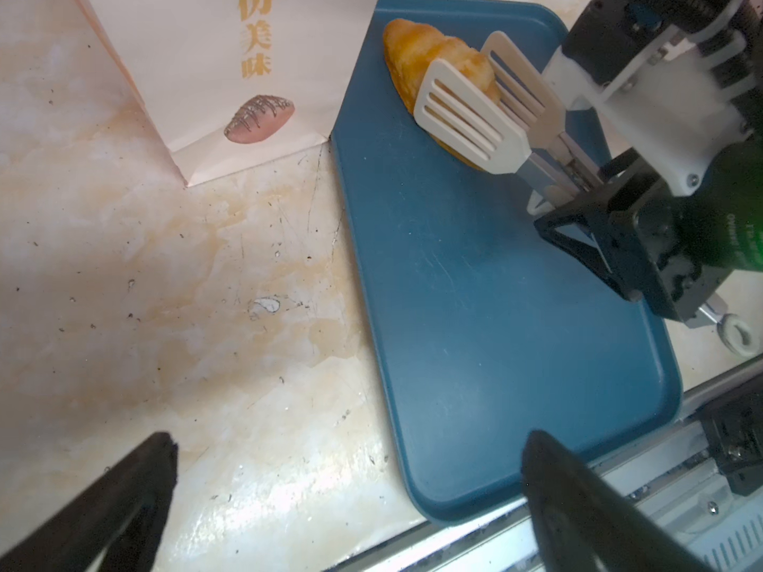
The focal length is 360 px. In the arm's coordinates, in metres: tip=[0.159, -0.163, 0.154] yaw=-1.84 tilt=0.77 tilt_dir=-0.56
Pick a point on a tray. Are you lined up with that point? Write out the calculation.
Tray: at (492, 322)
Where the gripper would land, going straight down: (283, 396)
Offset right in the picture ≈ 0.159 m
Offset up in the picture ≈ 0.046 m
Picture right, in the arm's axes = (cos(yaw), sin(yaw)) = (cos(-1.84), sin(-1.84)) = (-0.266, -0.964)
Picture up, in the arm's axes = (-sin(yaw), cos(yaw)) = (0.964, -0.266)
Move = offset right · picture right + offset up · picture up = 0.159 · (-0.266, -0.964) + 0.046 · (0.964, -0.266) = (0.002, -0.166) m
Goal = tip + move = (0.159, -0.163) + (0.002, -0.166) = (0.161, -0.329) m
Distance to move = √(0.002² + (-0.166)²) = 0.166 m
Lined up (within 0.02 m)? 0.166 ≥ 0.02, so no
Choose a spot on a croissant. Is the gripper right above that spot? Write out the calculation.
Croissant: at (415, 57)
Where the gripper would land, going straight down: (283, 396)
Offset right in the picture ≈ 0.078 m
Offset up in the picture ≈ 0.213 m
Picture right, in the arm's axes = (cos(yaw), sin(yaw)) = (cos(-1.84), sin(-1.84)) = (-0.266, -0.964)
Picture up, in the arm's axes = (-sin(yaw), cos(yaw)) = (0.964, -0.266)
Move = offset right · picture right + offset up · picture up = 0.078 · (-0.266, -0.964) + 0.213 · (0.964, -0.266) = (0.185, -0.132) m
Goal = tip + move = (0.159, -0.163) + (0.185, -0.132) = (0.344, -0.295) m
Distance to move = √(0.185² + (-0.132)²) = 0.227 m
Lined up (within 0.02 m)? 0.227 ≥ 0.02, so no
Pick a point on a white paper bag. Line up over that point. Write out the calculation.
White paper bag: at (218, 46)
Where the gripper would land, going straight down: (283, 396)
Offset right in the picture ≈ -0.045 m
Offset up in the picture ≈ 0.140 m
Picture right, in the arm's axes = (cos(yaw), sin(yaw)) = (cos(-1.84), sin(-1.84)) = (-0.266, -0.964)
Picture up, in the arm's axes = (-sin(yaw), cos(yaw)) = (0.964, -0.266)
Move = offset right · picture right + offset up · picture up = -0.045 · (-0.266, -0.964) + 0.140 · (0.964, -0.266) = (0.147, 0.006) m
Goal = tip + move = (0.159, -0.163) + (0.147, 0.006) = (0.306, -0.157) m
Distance to move = √(0.147² + 0.006²) = 0.147 m
Lined up already (within 0.02 m)? 0.147 ≥ 0.02, so no
